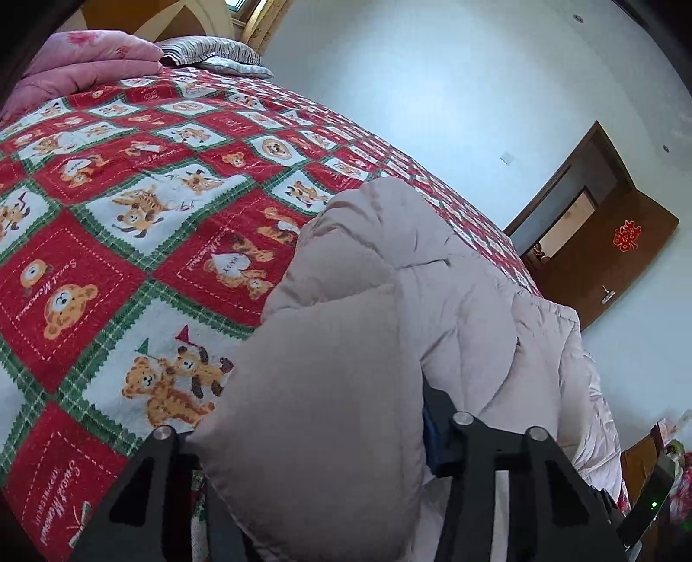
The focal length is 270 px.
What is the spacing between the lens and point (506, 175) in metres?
1.760

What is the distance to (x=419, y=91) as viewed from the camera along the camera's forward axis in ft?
4.928

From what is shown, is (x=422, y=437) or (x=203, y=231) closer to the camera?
(x=422, y=437)

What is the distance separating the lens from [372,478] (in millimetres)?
68

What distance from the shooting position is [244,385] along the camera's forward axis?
0.284 feet

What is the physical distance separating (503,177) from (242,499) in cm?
240.1

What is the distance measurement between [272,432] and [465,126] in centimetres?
224.5

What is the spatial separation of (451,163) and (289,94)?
1432 mm

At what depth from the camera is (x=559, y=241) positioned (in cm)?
337.0

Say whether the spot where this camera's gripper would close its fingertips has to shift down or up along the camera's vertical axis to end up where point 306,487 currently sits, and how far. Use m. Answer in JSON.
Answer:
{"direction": "down", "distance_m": 0.023}

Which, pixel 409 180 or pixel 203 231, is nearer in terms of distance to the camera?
pixel 203 231

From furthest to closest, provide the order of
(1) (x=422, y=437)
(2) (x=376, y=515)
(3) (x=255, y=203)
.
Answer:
(3) (x=255, y=203) > (1) (x=422, y=437) > (2) (x=376, y=515)

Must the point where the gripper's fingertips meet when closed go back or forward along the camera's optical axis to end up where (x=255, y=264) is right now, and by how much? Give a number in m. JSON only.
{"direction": "forward", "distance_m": 0.051}

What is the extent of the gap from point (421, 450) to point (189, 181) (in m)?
0.258

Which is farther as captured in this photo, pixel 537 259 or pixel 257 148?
pixel 537 259

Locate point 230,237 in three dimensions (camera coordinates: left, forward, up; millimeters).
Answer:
(90, 184, 46)

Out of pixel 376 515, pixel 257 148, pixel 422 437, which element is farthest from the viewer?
pixel 257 148

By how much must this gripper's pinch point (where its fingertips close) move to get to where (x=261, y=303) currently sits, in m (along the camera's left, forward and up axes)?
(0.056, 0.033, 0.031)

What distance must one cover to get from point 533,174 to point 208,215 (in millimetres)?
2446

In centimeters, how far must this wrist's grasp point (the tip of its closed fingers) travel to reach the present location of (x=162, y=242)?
14.4

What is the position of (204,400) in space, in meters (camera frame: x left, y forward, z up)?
(0.069, 0.107, -0.049)

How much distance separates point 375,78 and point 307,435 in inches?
86.94

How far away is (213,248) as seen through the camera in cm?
16.8

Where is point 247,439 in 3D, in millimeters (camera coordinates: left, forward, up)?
(33, 73, -46)

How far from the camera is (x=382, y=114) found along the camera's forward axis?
1668 mm

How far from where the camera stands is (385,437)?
78mm

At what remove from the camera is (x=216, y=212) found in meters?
0.190
